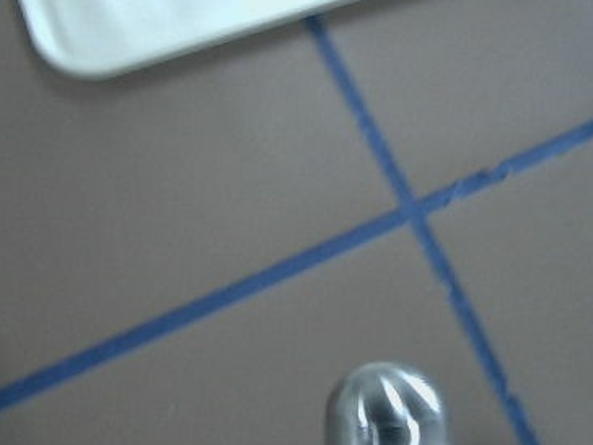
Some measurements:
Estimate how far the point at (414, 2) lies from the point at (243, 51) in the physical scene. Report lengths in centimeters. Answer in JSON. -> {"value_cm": 10.9}
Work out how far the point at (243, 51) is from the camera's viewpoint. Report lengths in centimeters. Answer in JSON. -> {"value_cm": 42.9}
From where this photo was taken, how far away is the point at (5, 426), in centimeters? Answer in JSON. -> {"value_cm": 35.8}
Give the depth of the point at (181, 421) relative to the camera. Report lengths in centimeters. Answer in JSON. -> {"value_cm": 36.5}
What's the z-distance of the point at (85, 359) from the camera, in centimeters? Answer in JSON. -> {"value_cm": 37.0}
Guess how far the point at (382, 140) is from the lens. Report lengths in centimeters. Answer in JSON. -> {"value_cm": 42.0}
